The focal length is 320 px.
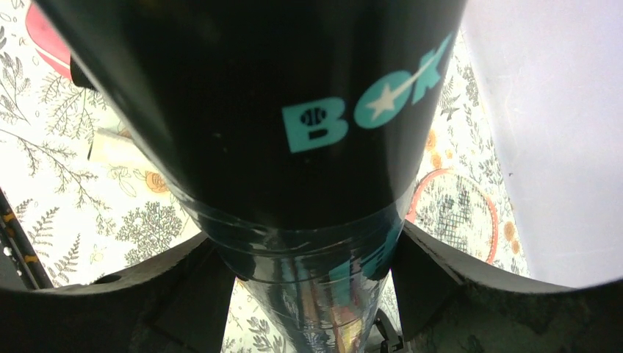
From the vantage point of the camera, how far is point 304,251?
7.8cm

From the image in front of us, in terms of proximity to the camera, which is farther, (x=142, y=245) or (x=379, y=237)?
(x=142, y=245)

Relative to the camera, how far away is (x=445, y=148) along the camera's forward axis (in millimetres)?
557

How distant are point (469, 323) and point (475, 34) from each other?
68.1 cm

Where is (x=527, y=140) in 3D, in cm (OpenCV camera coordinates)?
(40.8, -7.5, 60.4)

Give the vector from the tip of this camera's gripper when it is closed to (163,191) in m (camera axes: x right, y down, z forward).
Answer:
(-0.155, -0.007, 0.176)

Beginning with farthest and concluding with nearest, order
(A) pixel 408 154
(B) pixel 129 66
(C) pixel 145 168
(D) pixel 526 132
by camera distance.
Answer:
(D) pixel 526 132 > (C) pixel 145 168 > (A) pixel 408 154 > (B) pixel 129 66

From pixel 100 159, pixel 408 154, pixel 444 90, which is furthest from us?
pixel 444 90

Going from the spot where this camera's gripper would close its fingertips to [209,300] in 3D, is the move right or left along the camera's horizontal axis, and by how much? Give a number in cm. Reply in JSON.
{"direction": "left", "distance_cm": 3.2}

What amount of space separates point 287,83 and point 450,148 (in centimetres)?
57.5

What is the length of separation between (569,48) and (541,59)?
40 millimetres

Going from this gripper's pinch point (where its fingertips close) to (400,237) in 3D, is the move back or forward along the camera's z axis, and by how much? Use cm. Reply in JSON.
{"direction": "back", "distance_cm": 3.4}

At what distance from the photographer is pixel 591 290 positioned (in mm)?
40

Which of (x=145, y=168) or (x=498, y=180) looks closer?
(x=145, y=168)

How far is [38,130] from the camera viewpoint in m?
0.28

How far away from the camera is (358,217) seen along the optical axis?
0.07 metres

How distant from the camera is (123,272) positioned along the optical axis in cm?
8.1

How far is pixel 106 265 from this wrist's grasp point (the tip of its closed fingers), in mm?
253

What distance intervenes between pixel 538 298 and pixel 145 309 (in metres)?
0.07

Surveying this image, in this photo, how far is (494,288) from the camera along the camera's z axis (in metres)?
0.06

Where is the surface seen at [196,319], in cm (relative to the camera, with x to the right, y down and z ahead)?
(-3.4, 4.0, 9.0)

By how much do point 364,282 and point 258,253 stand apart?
4.1 centimetres

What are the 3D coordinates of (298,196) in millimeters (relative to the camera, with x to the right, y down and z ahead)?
(-3, 3, 63)

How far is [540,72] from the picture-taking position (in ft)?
1.79

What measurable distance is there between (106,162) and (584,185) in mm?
720

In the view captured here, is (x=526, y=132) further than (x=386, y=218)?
Yes

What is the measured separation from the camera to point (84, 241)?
290mm
